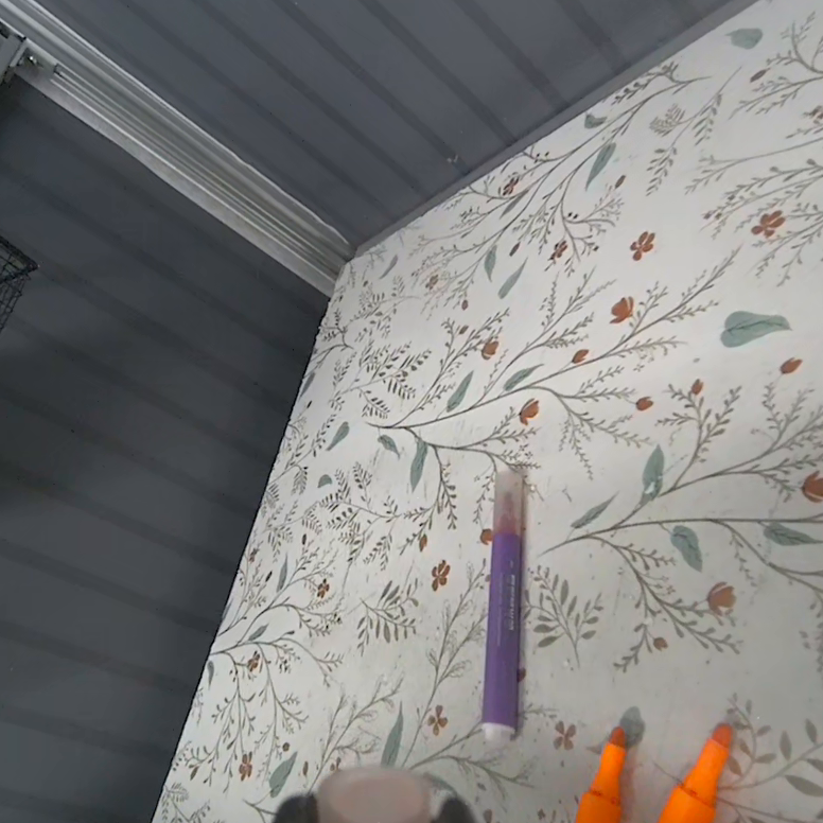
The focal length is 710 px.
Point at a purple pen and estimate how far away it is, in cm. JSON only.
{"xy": [510, 486], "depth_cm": 39.4}
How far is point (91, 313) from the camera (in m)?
0.666
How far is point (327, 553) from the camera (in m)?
0.543
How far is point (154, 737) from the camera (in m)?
0.635
